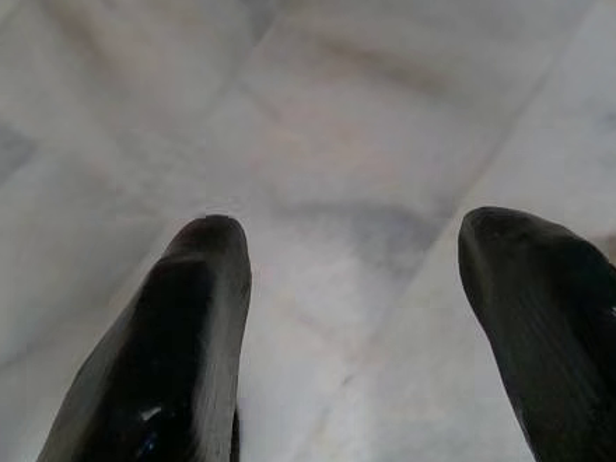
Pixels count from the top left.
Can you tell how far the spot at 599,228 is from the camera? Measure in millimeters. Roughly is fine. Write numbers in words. Seven hundred fifty-three millimetres.
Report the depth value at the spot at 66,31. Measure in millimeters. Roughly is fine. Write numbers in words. Seven hundred fifteen millimetres.
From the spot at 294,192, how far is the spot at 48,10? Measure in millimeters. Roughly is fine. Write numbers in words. Four hundred thirteen millimetres.
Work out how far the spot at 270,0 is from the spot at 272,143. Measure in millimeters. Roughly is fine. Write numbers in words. Two hundred eleven millimetres.
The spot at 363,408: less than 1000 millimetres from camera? Yep.
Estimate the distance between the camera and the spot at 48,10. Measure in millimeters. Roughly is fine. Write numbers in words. Seven hundred twenty-four millimetres.
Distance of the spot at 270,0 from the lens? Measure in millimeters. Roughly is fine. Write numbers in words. Seven hundred forty-nine millimetres.
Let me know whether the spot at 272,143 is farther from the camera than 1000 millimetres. Nope.
